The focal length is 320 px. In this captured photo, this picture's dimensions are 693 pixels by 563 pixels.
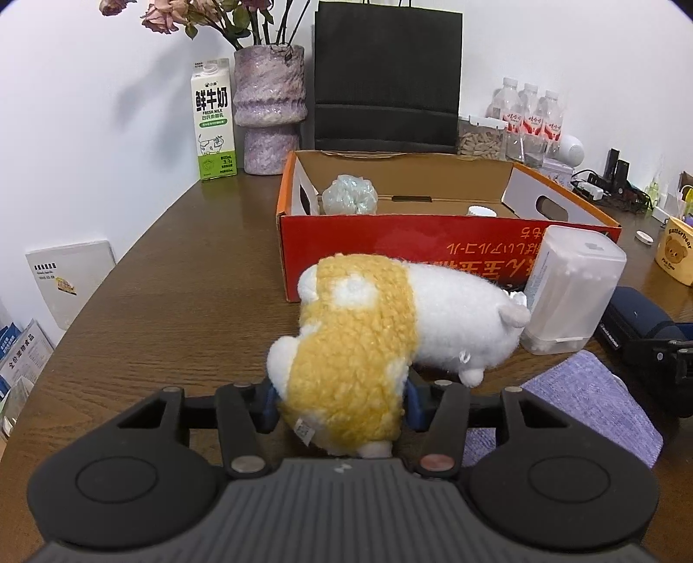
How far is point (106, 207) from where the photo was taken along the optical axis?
2.141ft

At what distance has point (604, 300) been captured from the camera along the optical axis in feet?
0.565

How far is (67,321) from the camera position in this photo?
841 mm

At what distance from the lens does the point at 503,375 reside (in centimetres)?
18.5

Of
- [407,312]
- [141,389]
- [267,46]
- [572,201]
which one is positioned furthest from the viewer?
[267,46]

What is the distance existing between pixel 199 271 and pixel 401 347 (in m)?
0.228

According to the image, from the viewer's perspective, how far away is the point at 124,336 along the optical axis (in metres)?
0.209

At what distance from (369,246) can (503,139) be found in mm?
503

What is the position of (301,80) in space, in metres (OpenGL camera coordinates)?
(-0.074, 0.367, -0.479)

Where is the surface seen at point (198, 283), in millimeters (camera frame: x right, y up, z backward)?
(-129, 6, -269)

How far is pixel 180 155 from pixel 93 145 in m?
0.263

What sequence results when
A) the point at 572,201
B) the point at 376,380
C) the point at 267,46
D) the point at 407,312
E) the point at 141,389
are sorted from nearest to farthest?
the point at 376,380 < the point at 407,312 < the point at 141,389 < the point at 572,201 < the point at 267,46

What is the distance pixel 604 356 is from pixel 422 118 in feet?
1.558

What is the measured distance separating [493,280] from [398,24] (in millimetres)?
469

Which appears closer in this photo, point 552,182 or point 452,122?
point 552,182

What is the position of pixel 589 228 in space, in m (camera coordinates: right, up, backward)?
(0.222, 0.055, -0.226)

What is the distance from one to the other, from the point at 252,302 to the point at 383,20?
0.508 m

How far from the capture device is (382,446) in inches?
4.42

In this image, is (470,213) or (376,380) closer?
(376,380)

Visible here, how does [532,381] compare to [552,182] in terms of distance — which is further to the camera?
[552,182]

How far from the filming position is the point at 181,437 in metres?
0.073

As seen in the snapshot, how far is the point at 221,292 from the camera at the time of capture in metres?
0.256

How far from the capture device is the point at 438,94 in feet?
1.552
